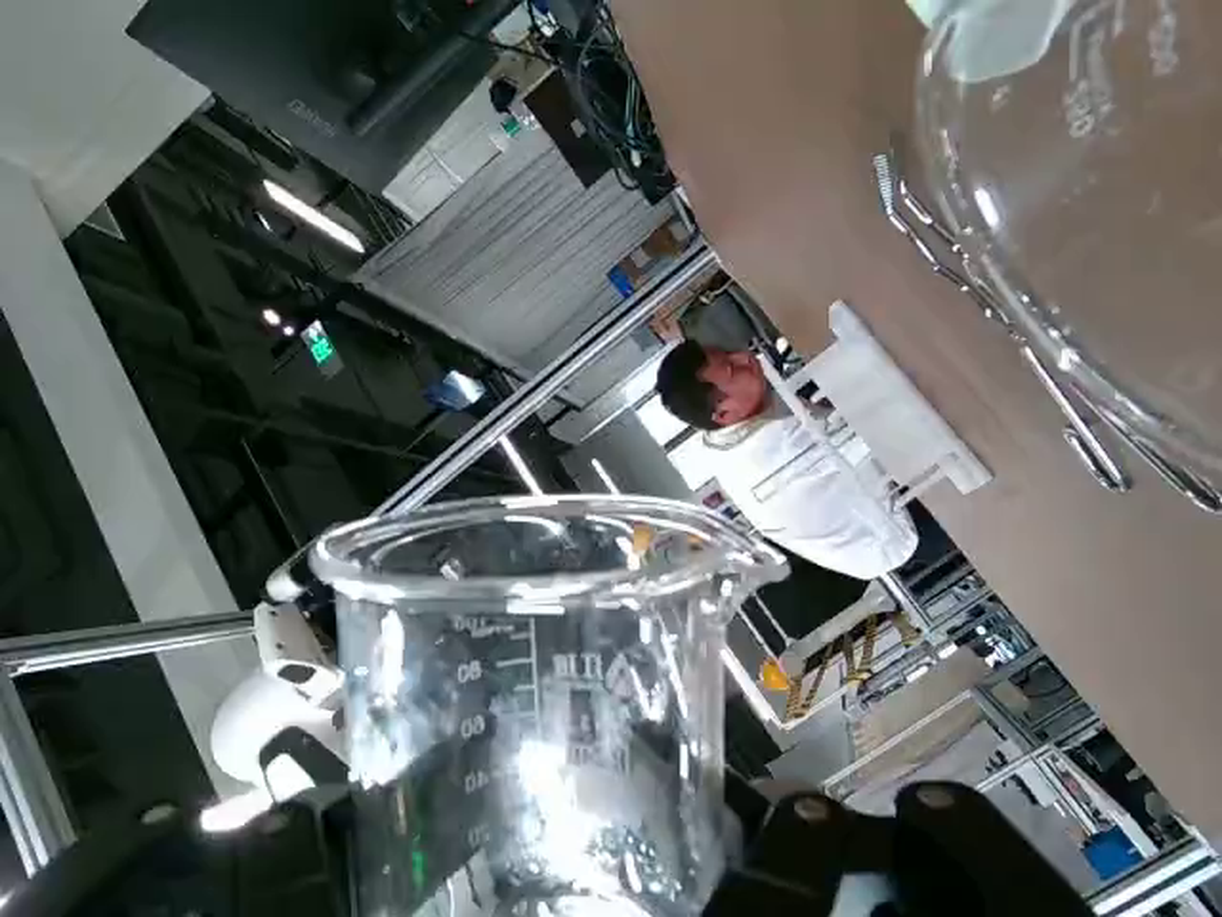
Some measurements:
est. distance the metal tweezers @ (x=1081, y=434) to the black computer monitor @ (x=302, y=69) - 966 mm
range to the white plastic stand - 701 mm
